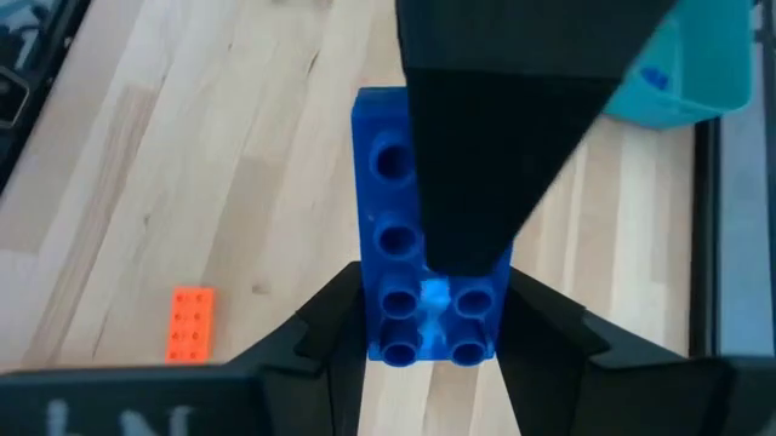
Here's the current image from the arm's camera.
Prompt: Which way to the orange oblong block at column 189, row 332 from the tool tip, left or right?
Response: Left

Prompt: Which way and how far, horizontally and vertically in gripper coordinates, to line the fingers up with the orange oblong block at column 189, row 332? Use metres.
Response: Left: 0.179 m, down: 0.155 m

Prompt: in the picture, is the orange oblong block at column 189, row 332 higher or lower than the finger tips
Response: Lower

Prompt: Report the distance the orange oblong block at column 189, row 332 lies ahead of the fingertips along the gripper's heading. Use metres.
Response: About 0.186 m

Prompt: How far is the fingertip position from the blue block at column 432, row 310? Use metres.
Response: About 0.020 m

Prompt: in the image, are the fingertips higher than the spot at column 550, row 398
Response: Yes

